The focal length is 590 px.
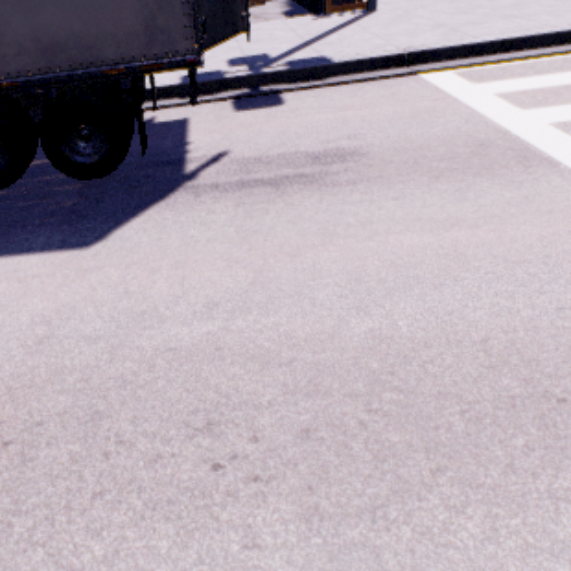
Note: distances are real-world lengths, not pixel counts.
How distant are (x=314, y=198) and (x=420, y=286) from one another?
1.85 metres

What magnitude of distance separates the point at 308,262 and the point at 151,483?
2.48 meters

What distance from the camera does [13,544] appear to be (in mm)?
2754

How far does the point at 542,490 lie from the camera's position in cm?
313

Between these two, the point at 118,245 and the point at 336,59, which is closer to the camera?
the point at 118,245

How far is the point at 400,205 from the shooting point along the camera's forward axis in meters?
5.90

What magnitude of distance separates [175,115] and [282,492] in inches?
287

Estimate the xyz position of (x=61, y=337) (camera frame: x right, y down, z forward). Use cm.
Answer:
(-170, 40, 420)

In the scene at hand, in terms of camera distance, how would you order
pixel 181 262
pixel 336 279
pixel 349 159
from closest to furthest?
pixel 336 279, pixel 181 262, pixel 349 159

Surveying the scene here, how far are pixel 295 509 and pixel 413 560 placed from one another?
56 centimetres

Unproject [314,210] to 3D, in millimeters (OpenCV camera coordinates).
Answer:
(221, -723, 5884)

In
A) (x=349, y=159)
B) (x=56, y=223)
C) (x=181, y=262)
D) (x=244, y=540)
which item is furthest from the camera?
(x=349, y=159)

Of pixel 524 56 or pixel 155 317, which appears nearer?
pixel 155 317

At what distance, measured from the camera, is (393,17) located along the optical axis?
13126mm

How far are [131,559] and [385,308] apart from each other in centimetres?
251

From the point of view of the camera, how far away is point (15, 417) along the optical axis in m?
3.50

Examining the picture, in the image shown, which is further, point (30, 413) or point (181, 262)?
point (181, 262)

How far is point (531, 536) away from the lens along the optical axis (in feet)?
9.56

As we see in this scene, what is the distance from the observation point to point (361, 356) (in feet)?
13.1

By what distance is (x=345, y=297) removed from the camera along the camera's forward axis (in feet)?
15.0

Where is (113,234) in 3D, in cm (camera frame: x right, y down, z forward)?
(-173, -50, 564)

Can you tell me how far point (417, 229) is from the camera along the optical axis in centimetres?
547

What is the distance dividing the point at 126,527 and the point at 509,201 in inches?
178
